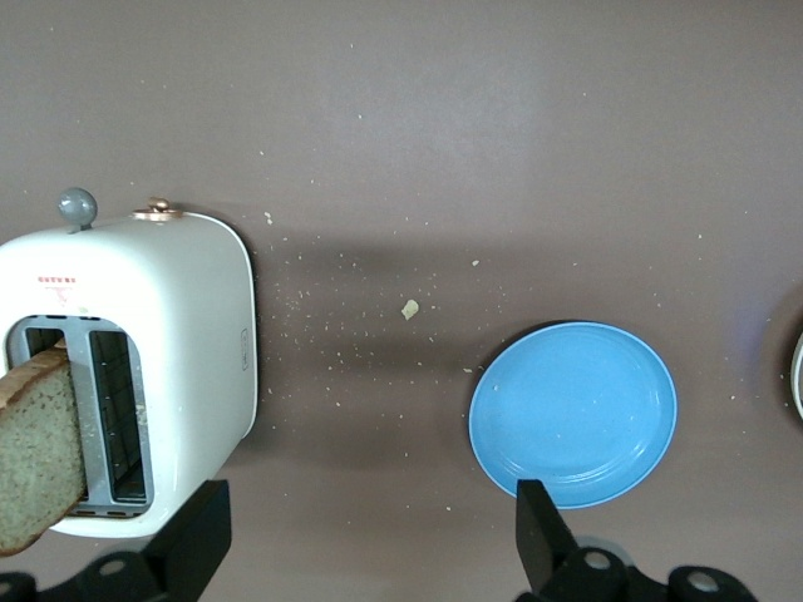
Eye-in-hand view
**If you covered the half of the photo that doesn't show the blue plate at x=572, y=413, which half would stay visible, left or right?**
right

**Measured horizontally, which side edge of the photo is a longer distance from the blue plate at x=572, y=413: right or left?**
left

